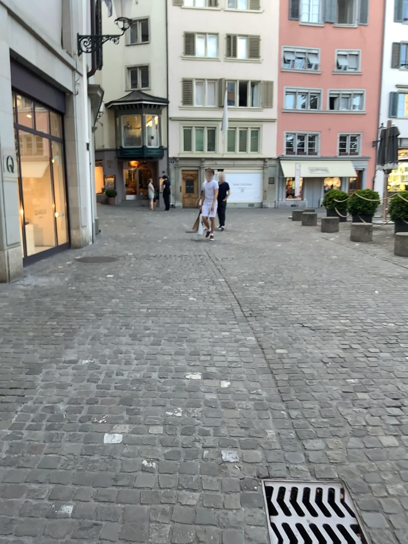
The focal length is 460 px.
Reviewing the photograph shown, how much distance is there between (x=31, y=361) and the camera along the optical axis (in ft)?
11.1

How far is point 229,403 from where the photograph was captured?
281 centimetres

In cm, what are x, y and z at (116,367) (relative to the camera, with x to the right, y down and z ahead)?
(-62, 73, 329)

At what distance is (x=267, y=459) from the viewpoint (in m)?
2.27

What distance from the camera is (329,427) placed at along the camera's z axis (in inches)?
100

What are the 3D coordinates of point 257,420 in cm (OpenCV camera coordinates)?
(31, 89, 262)

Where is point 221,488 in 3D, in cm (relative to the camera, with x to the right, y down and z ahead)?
(8, 100, 204)

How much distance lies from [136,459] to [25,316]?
2.65 m

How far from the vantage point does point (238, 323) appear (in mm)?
4395

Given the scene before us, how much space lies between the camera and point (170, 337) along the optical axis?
3965 mm

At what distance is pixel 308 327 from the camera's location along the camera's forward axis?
426 cm

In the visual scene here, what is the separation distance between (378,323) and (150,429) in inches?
107

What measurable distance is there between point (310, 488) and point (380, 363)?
156 centimetres

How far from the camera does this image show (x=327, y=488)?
208 centimetres

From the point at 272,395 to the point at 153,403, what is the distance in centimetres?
76

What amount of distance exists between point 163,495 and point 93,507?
11.7 inches

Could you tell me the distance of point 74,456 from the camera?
2209 mm
